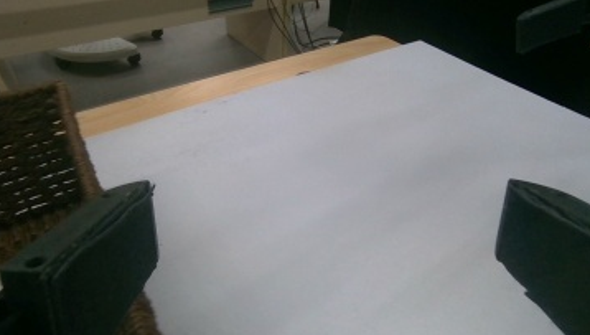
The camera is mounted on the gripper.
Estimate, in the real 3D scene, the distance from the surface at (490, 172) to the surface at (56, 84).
about 43.3 cm
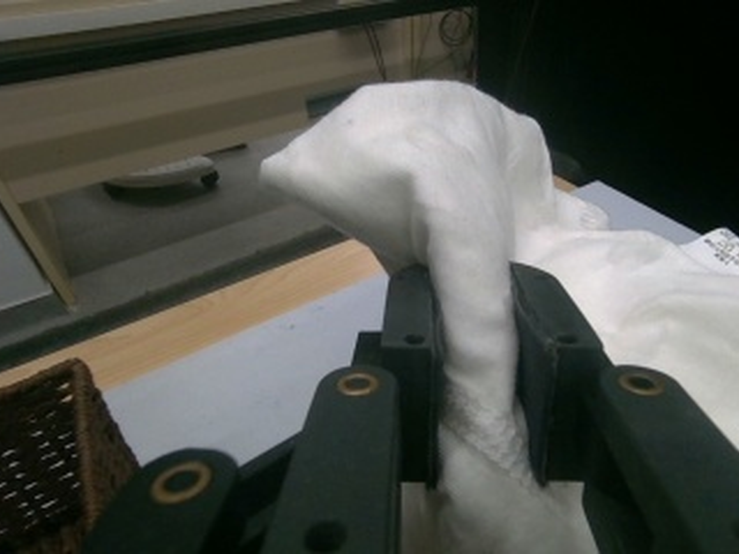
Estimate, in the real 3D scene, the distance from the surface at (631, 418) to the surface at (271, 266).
about 151.7 cm
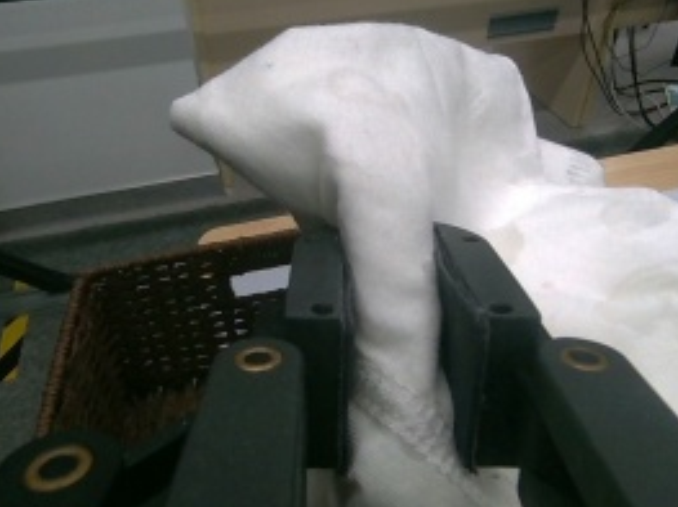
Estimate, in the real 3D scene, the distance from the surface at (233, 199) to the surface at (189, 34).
about 46.3 cm
